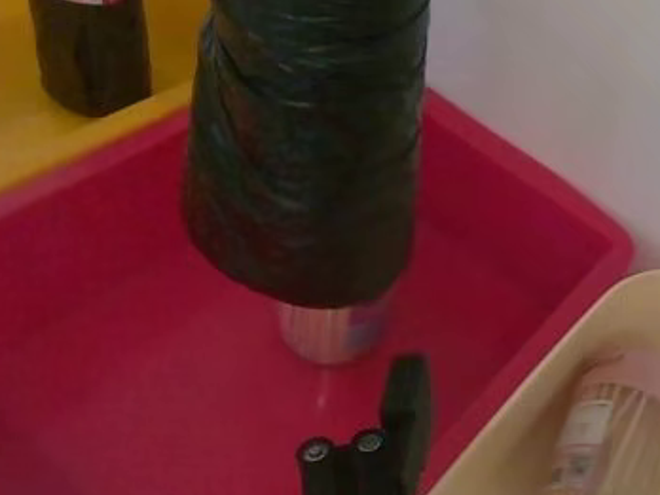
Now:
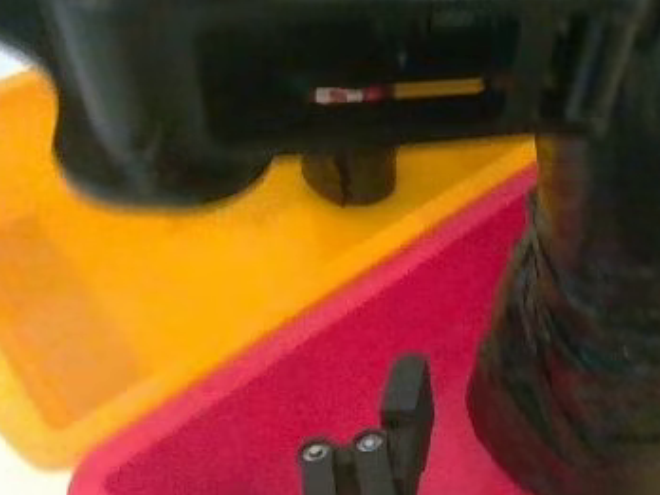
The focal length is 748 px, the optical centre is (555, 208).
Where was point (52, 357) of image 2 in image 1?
out of view
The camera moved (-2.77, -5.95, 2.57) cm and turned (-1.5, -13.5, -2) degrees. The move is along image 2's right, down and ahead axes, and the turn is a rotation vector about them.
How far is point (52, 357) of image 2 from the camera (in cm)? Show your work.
Match in image 1: out of view, so can't triangulate
Estimated depth ≈ 31.3 cm
